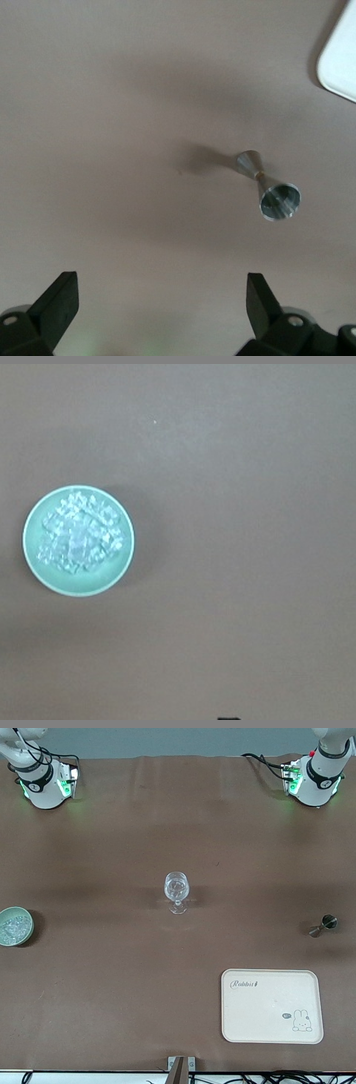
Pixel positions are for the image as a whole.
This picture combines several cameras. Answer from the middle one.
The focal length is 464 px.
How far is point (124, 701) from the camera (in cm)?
64.7
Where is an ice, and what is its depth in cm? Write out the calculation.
Location: (78, 535)
Opposite edges: (50, 564), (109, 505)
Size in pixels = sqrt((109 - 50)^2 + (564 - 505)^2) = 83 px
True size: about 10.6 cm
Distance = focal length * true size / size in pixels = 464 * 10.6 / 83 = 59.3 cm
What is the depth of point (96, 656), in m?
0.636
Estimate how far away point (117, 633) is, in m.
0.631
